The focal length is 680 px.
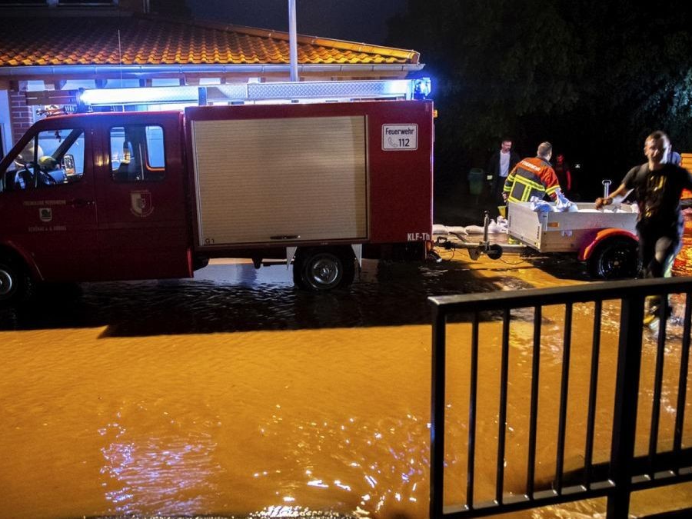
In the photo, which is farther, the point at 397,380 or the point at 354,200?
the point at 354,200

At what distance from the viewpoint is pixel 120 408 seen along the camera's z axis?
5.27m

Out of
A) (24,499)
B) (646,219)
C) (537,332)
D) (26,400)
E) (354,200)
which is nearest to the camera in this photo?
(537,332)

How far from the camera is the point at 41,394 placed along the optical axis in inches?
220

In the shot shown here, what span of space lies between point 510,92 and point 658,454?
17.5 metres

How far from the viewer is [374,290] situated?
890 cm

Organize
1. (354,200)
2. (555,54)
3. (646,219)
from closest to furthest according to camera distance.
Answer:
(646,219) < (354,200) < (555,54)

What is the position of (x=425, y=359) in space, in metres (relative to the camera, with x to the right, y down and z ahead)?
(0.73, 0.92, 6.26)

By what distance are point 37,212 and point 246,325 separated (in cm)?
288

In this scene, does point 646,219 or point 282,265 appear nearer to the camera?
point 646,219

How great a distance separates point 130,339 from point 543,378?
4138mm

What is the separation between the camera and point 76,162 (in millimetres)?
8117

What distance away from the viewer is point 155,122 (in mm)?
7953

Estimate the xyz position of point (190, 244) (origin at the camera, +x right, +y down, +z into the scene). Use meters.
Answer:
(-1.87, -0.18, 8.17)

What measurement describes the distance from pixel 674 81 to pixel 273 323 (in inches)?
640

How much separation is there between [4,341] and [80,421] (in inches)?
103

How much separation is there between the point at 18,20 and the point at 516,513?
15.3m

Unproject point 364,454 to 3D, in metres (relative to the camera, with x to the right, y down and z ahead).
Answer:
(0.12, 1.26, 4.42)

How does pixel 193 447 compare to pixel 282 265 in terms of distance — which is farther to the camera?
pixel 282 265

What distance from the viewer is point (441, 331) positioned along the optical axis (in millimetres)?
2827

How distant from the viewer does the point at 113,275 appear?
26.7 ft

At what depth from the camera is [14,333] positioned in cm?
739

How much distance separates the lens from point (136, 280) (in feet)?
29.2
